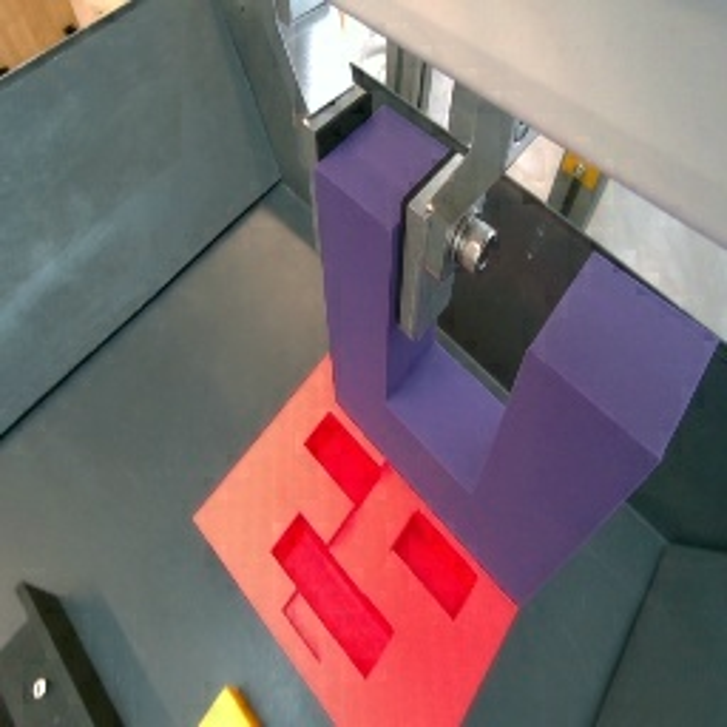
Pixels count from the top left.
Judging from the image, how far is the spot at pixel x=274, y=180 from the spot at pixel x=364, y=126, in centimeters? ~48.4 cm
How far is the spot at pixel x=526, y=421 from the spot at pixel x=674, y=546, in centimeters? ~39.6 cm
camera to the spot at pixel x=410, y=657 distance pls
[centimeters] ~32.7 cm
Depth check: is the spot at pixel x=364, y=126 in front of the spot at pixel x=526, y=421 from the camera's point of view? No
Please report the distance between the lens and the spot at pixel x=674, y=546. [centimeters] ~40.0 cm
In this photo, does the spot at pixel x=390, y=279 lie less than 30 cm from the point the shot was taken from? Yes
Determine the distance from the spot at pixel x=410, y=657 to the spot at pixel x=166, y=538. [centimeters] ~23.8 cm
